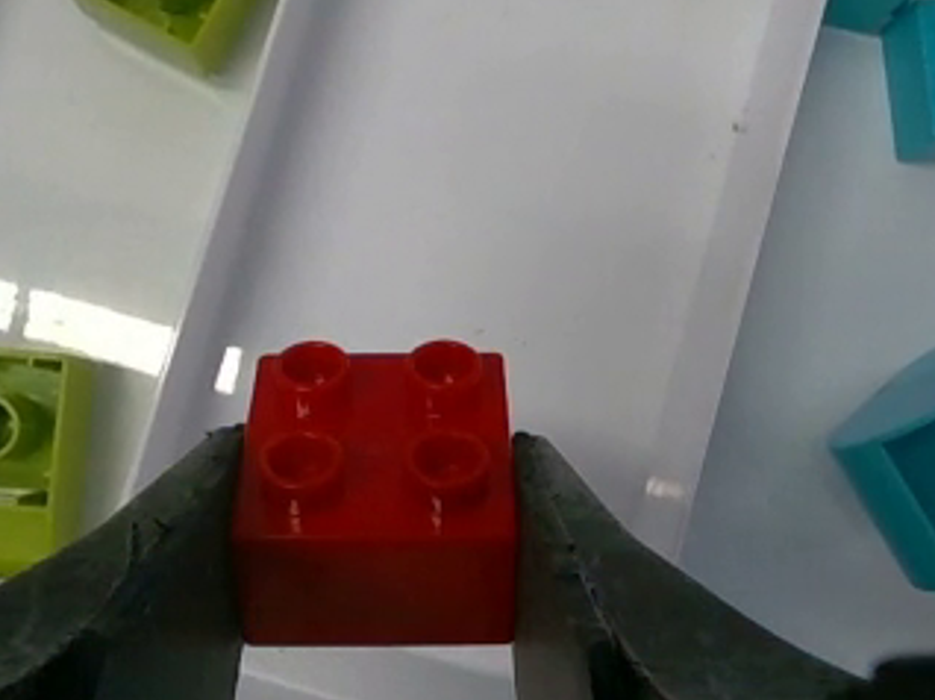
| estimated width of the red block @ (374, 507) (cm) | 3.0 |
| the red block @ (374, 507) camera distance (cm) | 12.6 |
